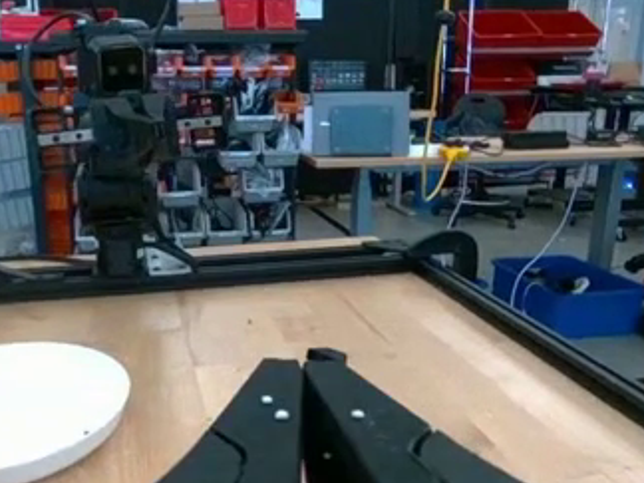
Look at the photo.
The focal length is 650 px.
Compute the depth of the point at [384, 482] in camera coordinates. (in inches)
Approximately 2.5 inches
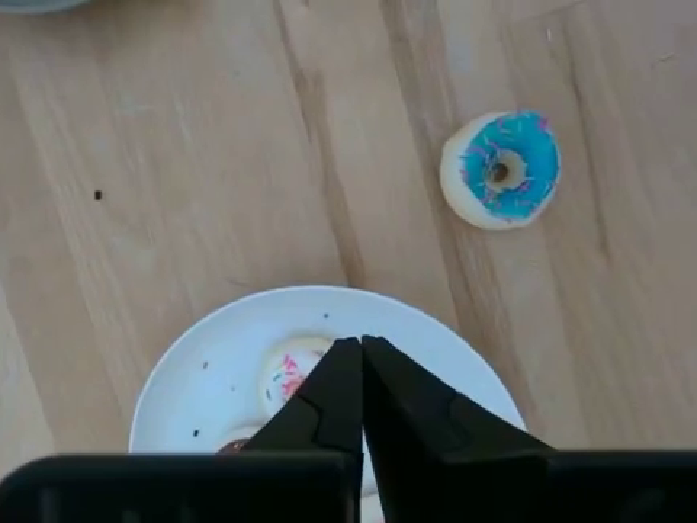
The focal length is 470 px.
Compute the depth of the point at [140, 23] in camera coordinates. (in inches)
Approximately 8.8 inches
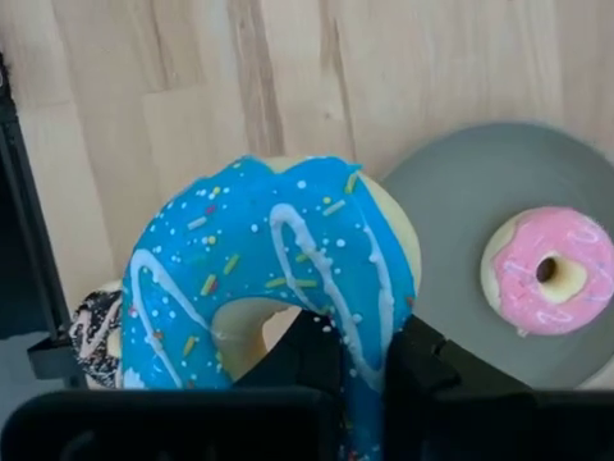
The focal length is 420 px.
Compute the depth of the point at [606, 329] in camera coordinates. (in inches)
Approximately 11.1 inches
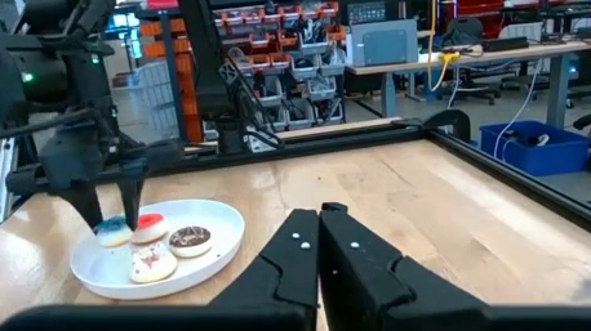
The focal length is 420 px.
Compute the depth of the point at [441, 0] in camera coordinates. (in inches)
Approximately 139.4 inches
